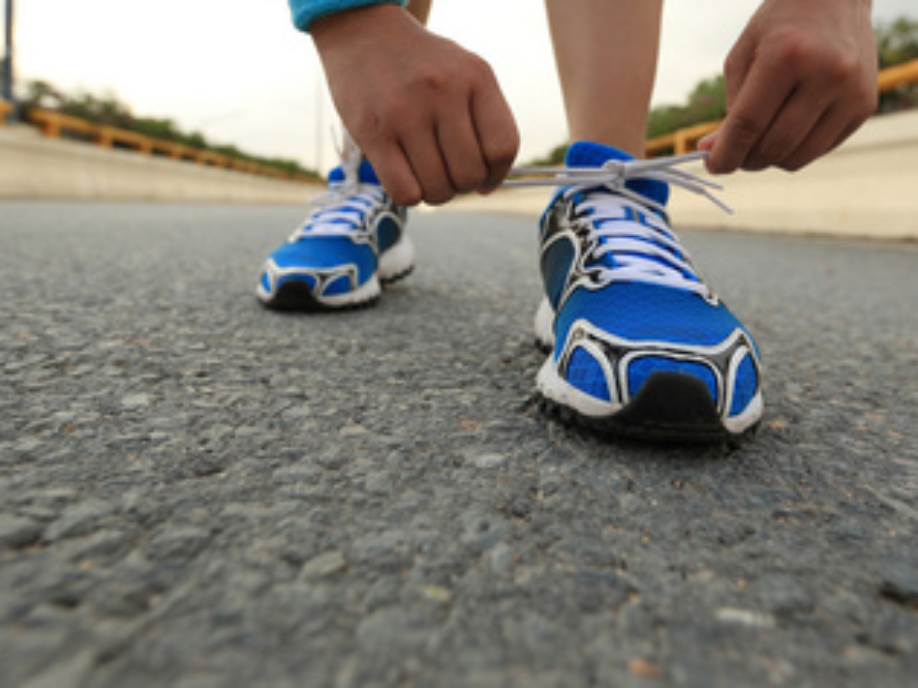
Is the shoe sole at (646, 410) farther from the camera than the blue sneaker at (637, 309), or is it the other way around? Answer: The blue sneaker.
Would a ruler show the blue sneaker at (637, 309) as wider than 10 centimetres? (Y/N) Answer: N.
